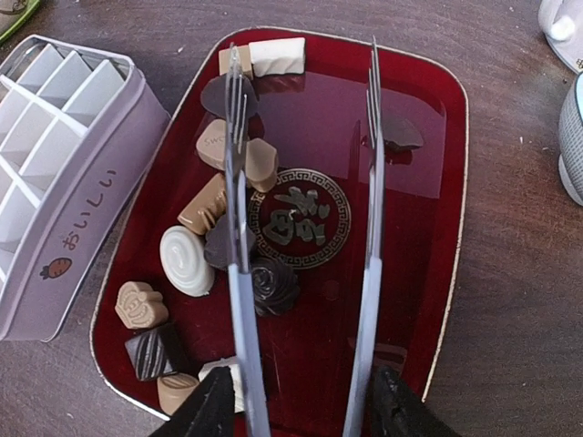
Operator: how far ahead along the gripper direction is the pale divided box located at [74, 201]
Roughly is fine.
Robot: 6 centimeters.
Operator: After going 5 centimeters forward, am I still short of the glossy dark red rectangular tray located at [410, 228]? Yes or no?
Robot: Yes.
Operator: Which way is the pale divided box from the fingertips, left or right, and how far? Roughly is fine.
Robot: 12 centimeters to the left.
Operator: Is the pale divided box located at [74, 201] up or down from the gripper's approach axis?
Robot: Up.
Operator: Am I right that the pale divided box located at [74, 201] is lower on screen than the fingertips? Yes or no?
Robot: No.
